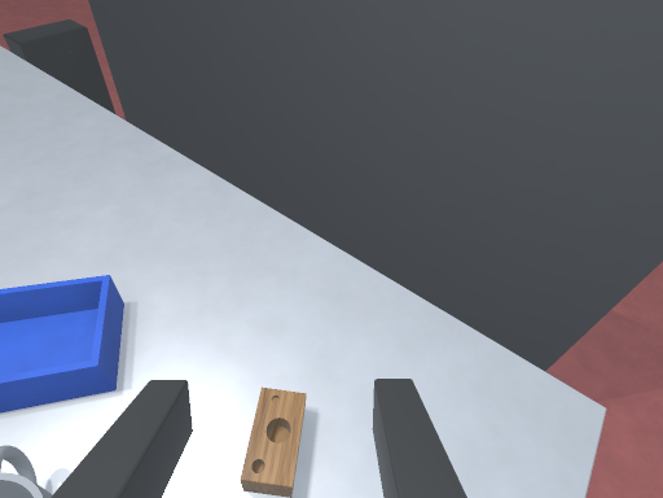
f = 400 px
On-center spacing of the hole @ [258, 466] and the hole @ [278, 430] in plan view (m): 0.03
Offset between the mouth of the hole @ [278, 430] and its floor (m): 0.02
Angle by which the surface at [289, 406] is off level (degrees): 0
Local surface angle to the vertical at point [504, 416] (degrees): 90
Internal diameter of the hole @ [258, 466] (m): 0.01
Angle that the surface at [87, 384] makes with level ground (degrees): 90
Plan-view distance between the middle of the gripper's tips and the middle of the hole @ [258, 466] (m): 0.06
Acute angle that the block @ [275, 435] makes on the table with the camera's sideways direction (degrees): 84
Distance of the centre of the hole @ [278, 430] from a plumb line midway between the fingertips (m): 0.09
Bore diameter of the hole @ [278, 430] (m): 0.02
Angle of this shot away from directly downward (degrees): 43
